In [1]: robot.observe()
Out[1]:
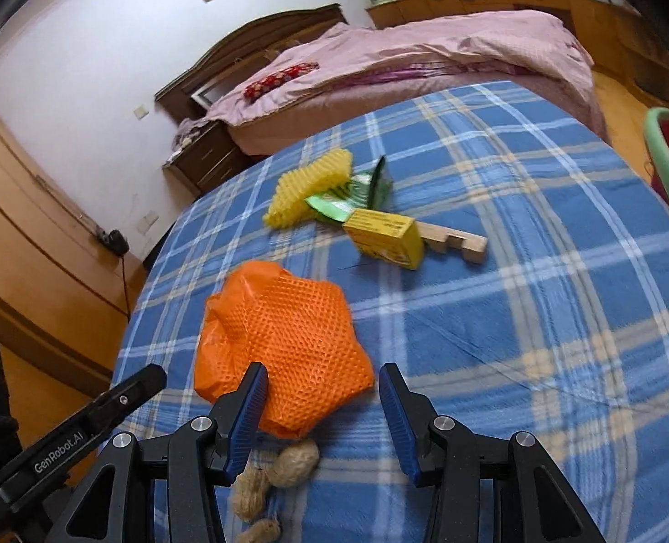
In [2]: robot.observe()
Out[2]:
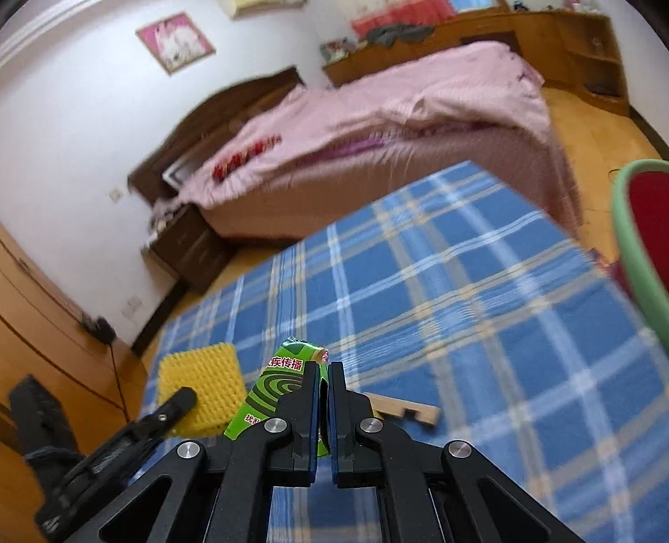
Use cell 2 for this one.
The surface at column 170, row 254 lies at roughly 1565 mm from the camera.
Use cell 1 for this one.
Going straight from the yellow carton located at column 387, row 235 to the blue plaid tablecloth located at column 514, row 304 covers 73 mm.
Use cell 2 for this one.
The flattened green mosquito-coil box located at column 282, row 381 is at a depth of 132 mm.
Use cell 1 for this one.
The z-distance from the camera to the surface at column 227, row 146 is 1613 mm.
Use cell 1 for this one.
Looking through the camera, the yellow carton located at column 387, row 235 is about 142 mm away.
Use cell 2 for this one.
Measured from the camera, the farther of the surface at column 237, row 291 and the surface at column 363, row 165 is the surface at column 363, row 165.
